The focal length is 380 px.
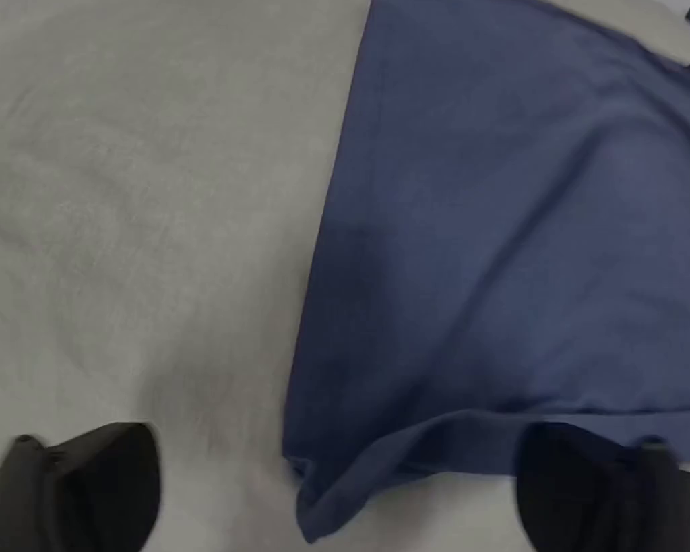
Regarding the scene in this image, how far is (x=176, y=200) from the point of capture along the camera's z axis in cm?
16.9

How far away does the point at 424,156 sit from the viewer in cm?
20.0

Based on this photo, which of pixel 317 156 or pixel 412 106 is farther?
pixel 412 106

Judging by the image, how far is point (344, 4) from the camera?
27.1 centimetres

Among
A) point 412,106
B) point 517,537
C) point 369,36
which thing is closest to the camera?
point 517,537

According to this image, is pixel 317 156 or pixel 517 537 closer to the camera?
pixel 517 537

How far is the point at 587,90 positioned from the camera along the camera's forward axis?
10.32 inches

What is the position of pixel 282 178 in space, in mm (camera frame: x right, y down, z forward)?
(-30, -48, 182)

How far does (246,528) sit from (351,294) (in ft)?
0.331

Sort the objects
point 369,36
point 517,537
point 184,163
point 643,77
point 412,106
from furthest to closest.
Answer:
point 643,77
point 369,36
point 412,106
point 184,163
point 517,537

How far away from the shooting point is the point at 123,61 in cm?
21.4

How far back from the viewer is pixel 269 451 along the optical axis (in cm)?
13.0

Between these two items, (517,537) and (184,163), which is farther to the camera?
(184,163)

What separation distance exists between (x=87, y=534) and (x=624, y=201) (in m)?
0.294

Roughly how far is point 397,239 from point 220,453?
11.7 cm

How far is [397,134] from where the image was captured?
20.4 cm

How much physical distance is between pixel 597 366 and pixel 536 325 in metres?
0.039

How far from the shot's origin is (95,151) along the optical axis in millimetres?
177

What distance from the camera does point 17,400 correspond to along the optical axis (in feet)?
0.389

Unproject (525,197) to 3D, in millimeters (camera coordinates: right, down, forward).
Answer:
(101, -42, 195)

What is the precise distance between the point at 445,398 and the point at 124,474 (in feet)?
0.375

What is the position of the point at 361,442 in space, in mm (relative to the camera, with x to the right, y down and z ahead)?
(6, 61, 133)

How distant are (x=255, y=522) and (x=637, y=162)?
328mm
